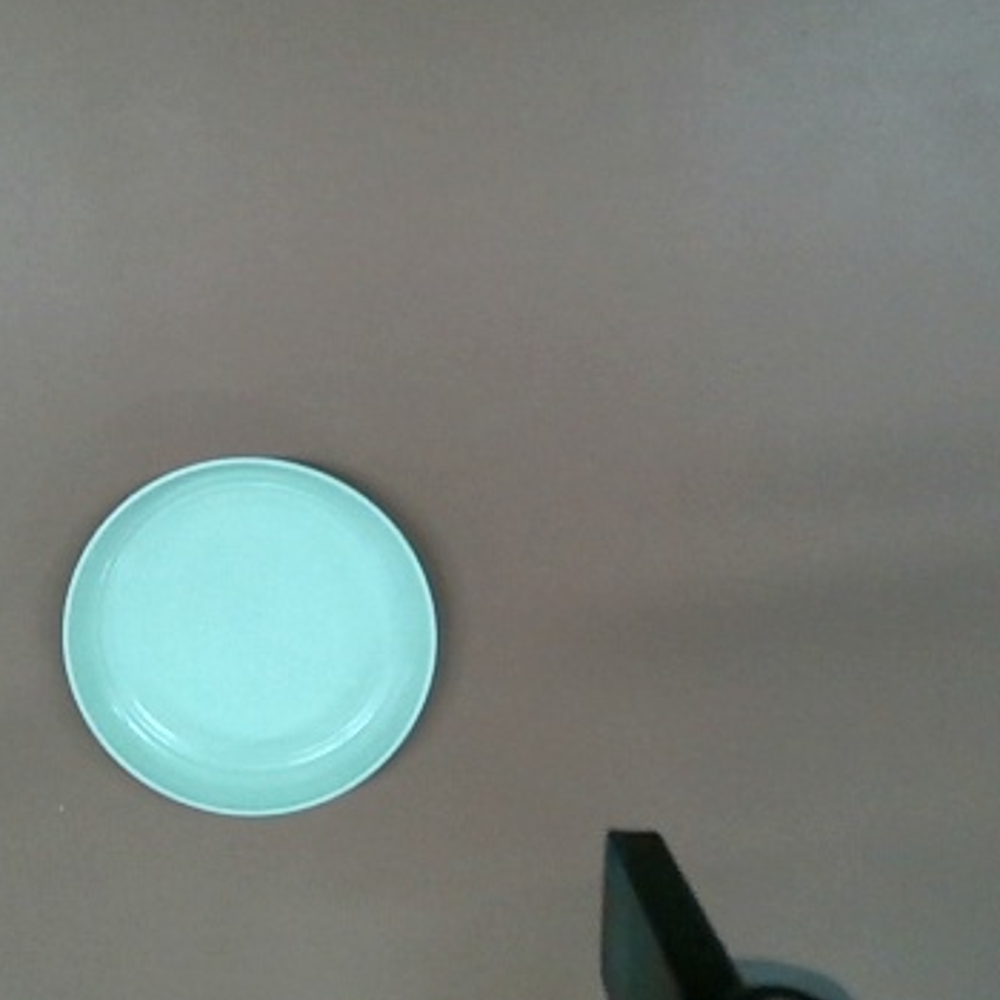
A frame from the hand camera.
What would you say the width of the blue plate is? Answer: About 199mm.
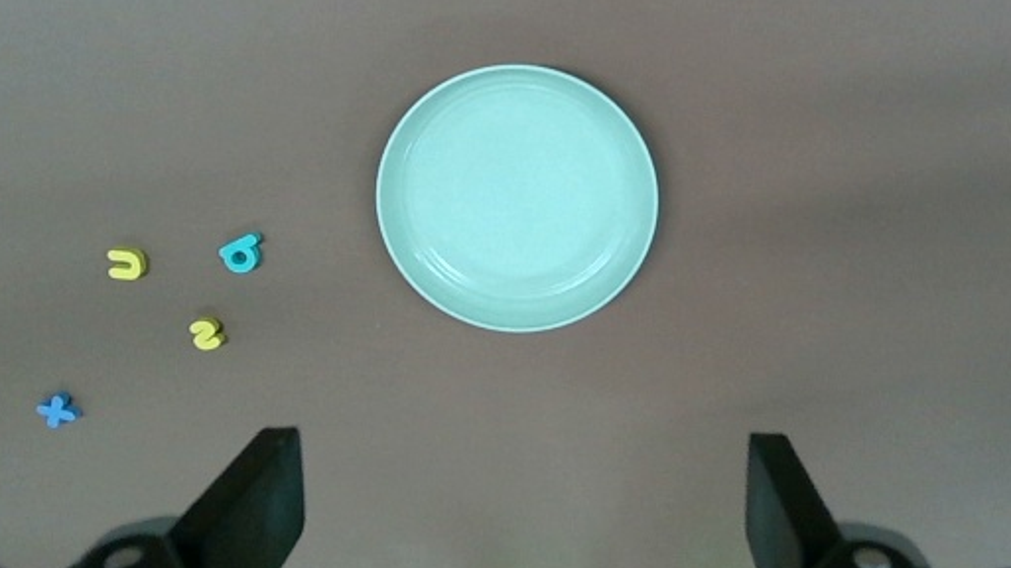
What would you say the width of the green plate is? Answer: About 198mm.
